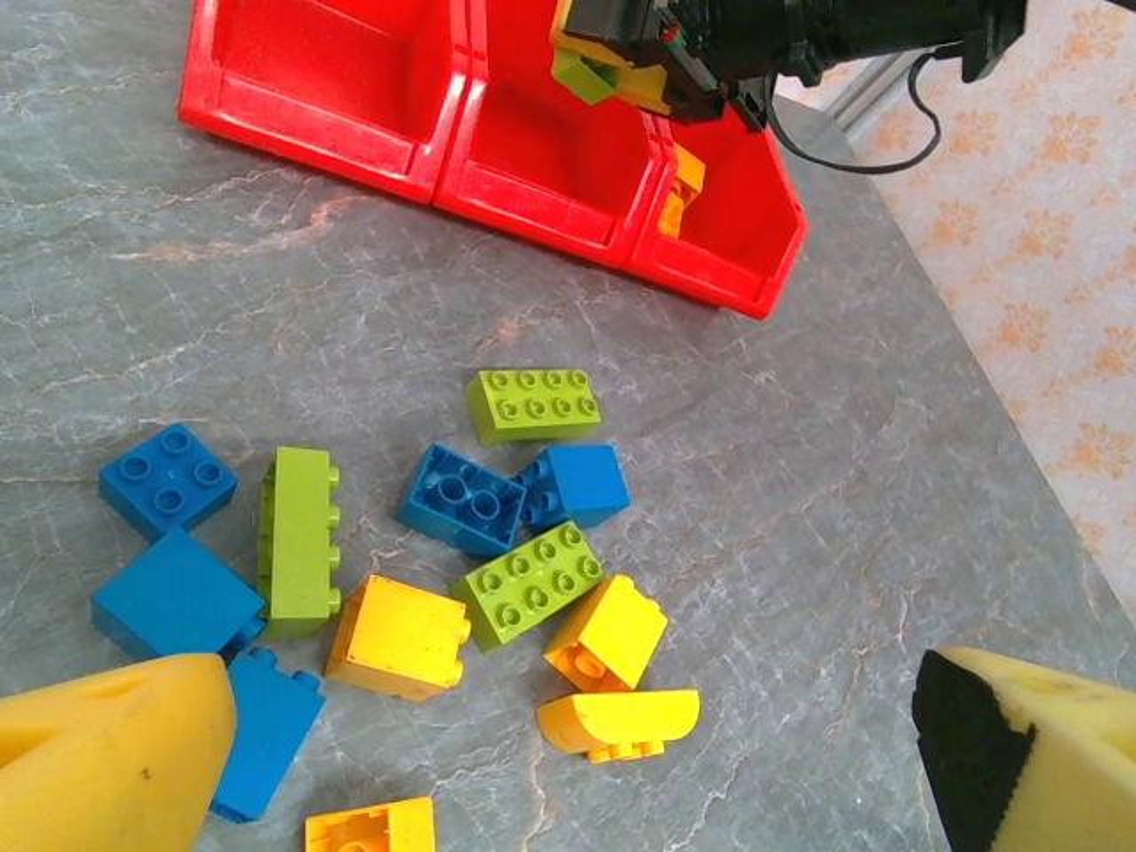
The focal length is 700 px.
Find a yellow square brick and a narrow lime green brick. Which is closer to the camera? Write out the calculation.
Yellow square brick: at (400, 638), depth ≈ 24.6 cm
Narrow lime green brick: at (535, 581), depth ≈ 29.9 cm
Compare the depths: 24.6 < 29.9
Answer: yellow square brick
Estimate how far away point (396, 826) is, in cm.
22.5
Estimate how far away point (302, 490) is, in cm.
25.3
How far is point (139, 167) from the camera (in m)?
0.316
